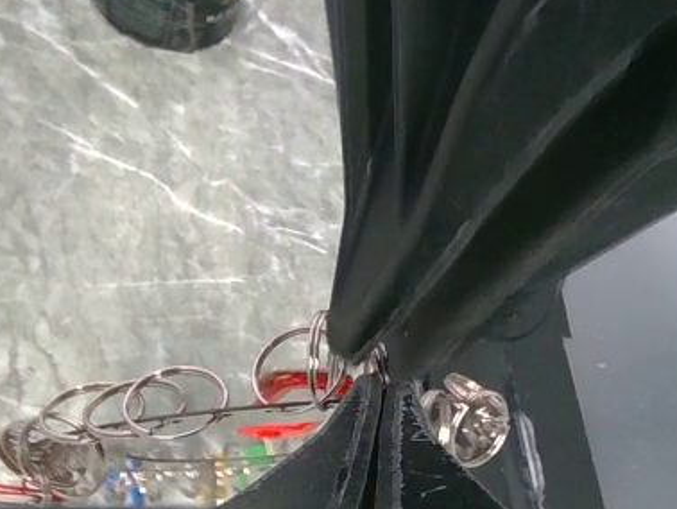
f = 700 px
measured depth of the spot at pixel x=95, y=368	38.8 centimetres.
the spot at pixel x=418, y=4 depth estimate	11.8 centimetres.
depth order the spot at pixel x=554, y=38 vs the spot at pixel x=593, y=219 - farther	The spot at pixel x=593, y=219.
range to the spot at pixel x=434, y=343	13.7 centimetres.
